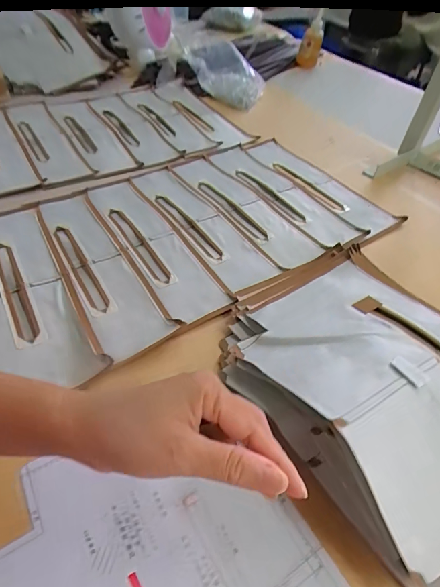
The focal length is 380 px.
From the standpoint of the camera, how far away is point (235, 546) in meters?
0.303

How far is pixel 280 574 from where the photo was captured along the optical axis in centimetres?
29.1

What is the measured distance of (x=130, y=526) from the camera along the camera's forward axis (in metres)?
0.307

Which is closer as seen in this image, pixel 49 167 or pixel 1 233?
pixel 1 233

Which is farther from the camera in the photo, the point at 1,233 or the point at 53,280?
the point at 1,233

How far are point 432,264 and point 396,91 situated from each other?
89.3cm

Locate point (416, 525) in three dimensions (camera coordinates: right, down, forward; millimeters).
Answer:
(154, 182, 291)

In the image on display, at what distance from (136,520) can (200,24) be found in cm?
141.2

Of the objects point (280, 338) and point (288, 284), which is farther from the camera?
point (288, 284)

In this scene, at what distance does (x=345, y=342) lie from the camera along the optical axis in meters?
0.391

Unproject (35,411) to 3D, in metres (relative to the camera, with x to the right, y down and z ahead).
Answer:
(-0.109, 0.070, 0.222)

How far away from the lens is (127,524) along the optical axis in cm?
30.8

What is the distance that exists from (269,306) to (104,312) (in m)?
0.200

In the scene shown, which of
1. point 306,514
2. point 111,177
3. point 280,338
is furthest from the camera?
point 111,177

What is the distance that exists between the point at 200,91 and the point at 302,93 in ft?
0.939

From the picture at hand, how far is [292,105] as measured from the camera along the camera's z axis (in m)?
1.003

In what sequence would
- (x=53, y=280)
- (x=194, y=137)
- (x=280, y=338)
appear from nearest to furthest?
(x=280, y=338)
(x=53, y=280)
(x=194, y=137)

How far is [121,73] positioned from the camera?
3.008 feet

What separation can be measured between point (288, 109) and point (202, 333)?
78.7 cm

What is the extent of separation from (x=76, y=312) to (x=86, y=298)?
0.023 metres

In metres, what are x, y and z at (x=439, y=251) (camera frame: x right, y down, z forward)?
(0.343, -0.066, 0.587)

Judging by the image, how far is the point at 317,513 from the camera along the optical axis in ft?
1.076

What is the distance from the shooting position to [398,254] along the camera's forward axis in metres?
0.576
